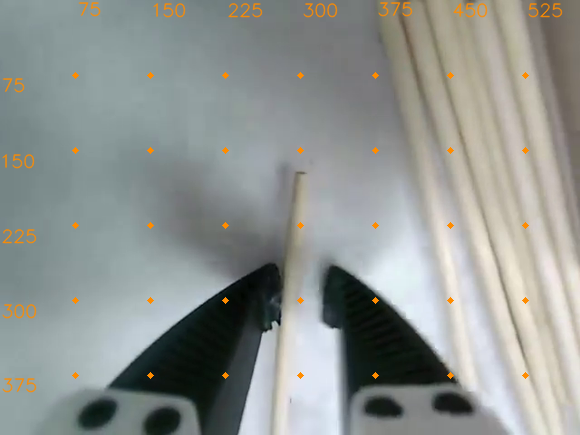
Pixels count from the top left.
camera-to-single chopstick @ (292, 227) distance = 123 millimeters.
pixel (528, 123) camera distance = 115 millimeters.
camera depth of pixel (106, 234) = 121 millimeters.
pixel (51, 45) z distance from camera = 105 millimeters.
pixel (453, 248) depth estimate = 126 millimeters.
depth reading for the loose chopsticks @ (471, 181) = 120 millimeters.
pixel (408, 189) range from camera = 122 millimeters.
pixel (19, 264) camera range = 121 millimeters.
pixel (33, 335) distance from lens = 128 millimeters.
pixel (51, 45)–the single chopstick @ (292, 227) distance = 80 millimeters.
